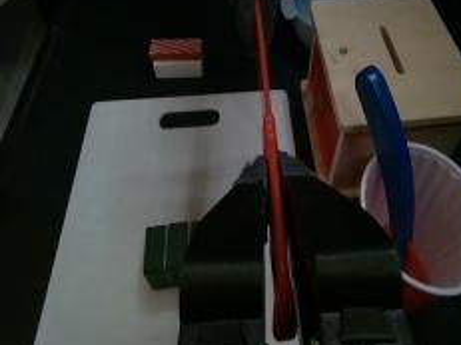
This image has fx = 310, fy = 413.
Q1. dist the white cutting board at pixel (142, 180) to the red-and-white toy at pixel (178, 60)? No need to be exact.
A1. about 14 centimeters

Q2. Whats the length of the red-and-white toy at pixel (178, 60)
No need to be exact.
A2. about 7 centimeters

